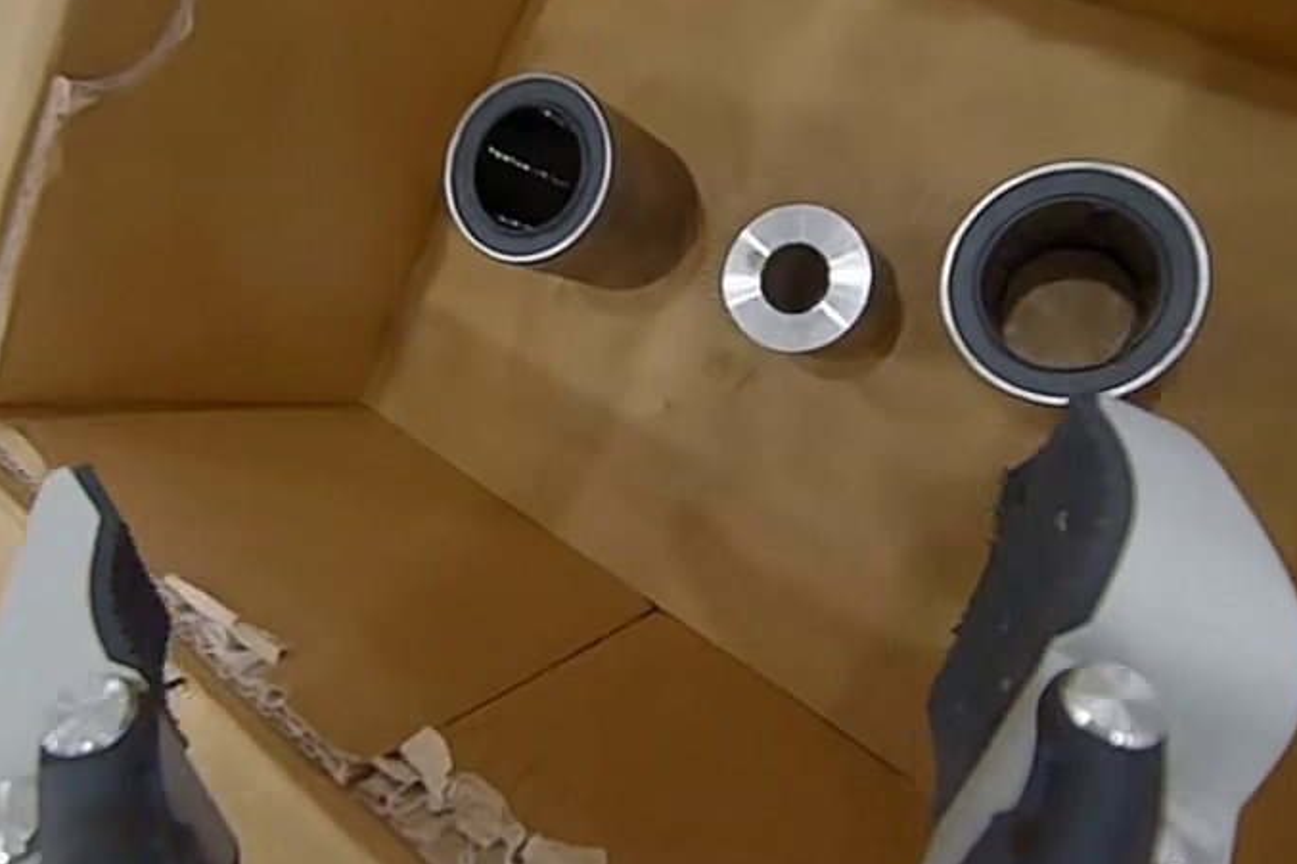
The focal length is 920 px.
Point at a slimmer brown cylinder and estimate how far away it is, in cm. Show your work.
Pixel: (550, 177)
Opposite edges: (518, 264), (622, 117)
Span in the image = √((622 - 518)² + (264 - 117)²) = 180 px
True span ≈ 4.7 cm
Depth = focal length × true span / span in the image = 920 × 4.7 / 180 = 24.0 cm
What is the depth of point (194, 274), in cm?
26.0
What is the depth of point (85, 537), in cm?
10.0
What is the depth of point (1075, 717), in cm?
7.1
